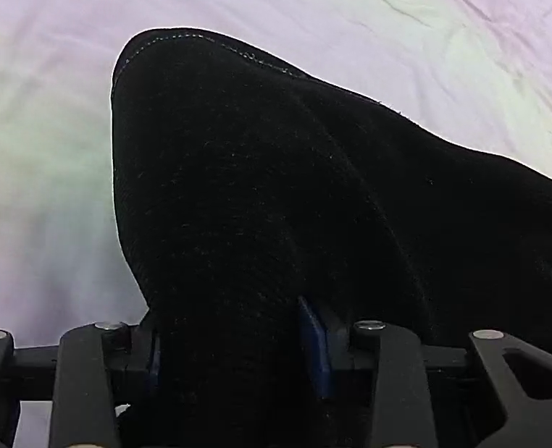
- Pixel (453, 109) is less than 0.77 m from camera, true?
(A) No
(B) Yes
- B
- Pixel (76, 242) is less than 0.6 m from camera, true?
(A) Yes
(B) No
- A
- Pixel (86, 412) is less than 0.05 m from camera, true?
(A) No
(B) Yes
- A
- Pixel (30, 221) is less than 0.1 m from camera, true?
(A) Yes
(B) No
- B
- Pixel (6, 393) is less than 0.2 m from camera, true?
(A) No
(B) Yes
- B
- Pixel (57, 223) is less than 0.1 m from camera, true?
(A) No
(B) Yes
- A
